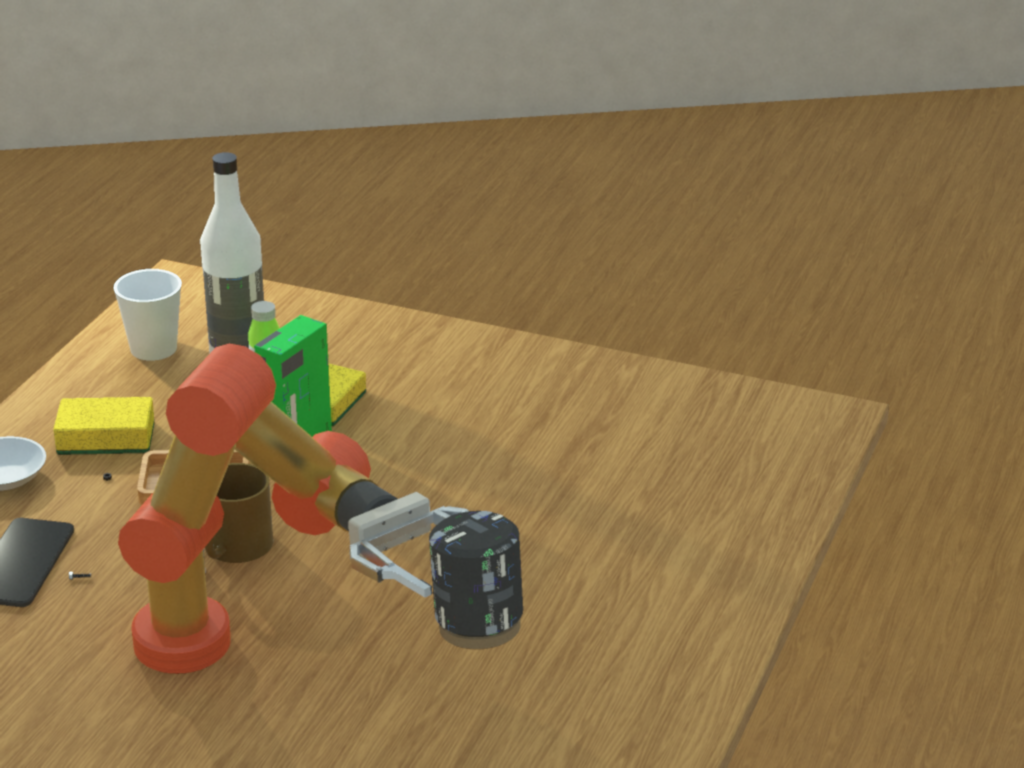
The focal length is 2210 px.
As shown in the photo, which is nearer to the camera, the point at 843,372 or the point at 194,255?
the point at 843,372

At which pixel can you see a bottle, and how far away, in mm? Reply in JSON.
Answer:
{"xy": [230, 260], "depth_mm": 2800}

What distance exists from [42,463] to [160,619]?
396 mm

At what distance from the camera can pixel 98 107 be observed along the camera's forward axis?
538.3 centimetres

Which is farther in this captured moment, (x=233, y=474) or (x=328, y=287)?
(x=328, y=287)

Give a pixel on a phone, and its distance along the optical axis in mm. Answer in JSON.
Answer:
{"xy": [29, 557], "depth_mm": 2539}

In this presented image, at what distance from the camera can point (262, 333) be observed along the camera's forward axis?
279.8cm

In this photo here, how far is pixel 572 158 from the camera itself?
17.616 feet

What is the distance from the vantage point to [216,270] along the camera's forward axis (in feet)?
9.224

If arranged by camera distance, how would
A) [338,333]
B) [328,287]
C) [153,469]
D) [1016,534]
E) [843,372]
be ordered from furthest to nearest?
[328,287], [843,372], [1016,534], [338,333], [153,469]

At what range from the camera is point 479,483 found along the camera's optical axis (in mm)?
2686

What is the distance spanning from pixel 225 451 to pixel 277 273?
2701mm

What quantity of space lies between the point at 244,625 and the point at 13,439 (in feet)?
1.524

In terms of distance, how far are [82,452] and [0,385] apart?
5.911 feet

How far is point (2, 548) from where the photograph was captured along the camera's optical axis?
2554mm

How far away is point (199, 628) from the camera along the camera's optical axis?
2.378 metres

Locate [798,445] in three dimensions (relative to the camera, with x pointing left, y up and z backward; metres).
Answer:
(-0.357, -0.077, -2.760)

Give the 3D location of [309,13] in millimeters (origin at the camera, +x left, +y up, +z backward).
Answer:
(489, 895, -5342)

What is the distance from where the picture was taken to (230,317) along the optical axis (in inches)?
111.95
